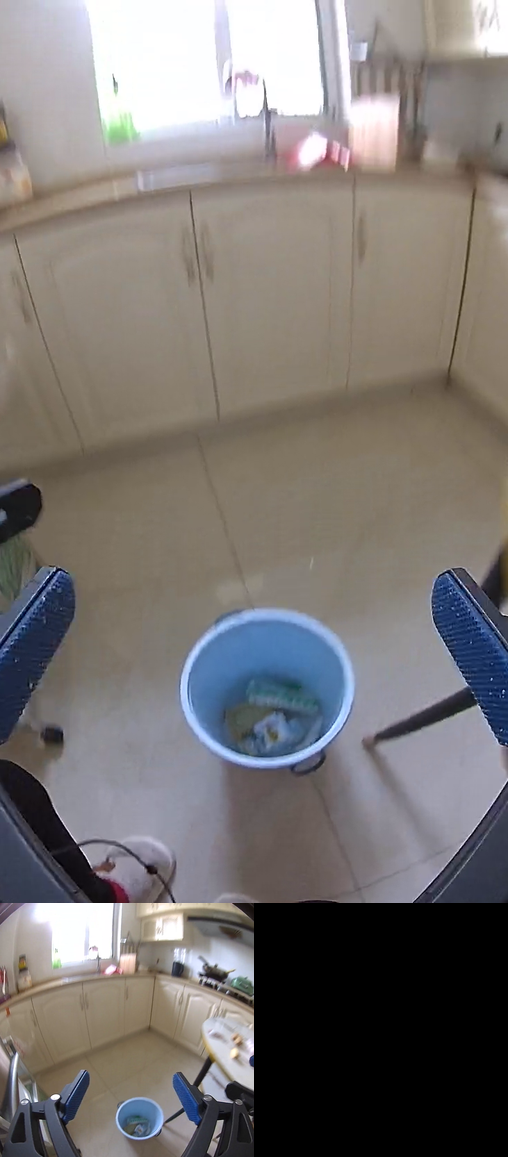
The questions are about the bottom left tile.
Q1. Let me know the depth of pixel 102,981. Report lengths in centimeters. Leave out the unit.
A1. 103.1

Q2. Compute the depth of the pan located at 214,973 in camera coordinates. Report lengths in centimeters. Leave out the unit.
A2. 100.6

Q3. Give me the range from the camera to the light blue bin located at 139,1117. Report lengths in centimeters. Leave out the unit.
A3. 72.6

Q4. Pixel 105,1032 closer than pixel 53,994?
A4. No.

